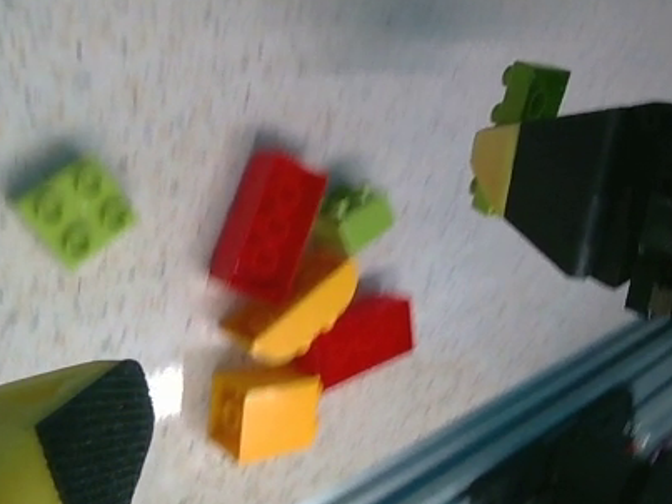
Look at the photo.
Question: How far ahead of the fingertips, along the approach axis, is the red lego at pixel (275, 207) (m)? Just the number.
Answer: 0.184

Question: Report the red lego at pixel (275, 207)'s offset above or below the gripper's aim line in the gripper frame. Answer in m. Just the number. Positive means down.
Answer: 0.082

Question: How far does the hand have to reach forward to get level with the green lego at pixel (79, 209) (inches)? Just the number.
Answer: 5.3

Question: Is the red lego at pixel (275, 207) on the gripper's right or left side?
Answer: left

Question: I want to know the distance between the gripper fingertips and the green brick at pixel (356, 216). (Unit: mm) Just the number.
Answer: 224

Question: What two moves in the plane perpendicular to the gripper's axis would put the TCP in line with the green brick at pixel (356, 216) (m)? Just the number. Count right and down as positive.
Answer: [-0.038, 0.095]

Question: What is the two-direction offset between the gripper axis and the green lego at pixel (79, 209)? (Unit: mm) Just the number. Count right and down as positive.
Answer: [-132, 53]

